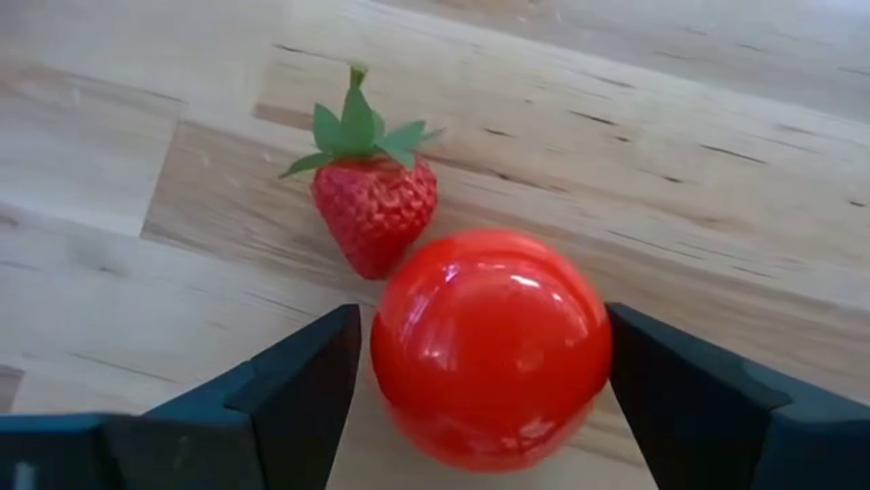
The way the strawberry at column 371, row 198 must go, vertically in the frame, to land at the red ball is down.
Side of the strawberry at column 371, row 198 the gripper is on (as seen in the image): right
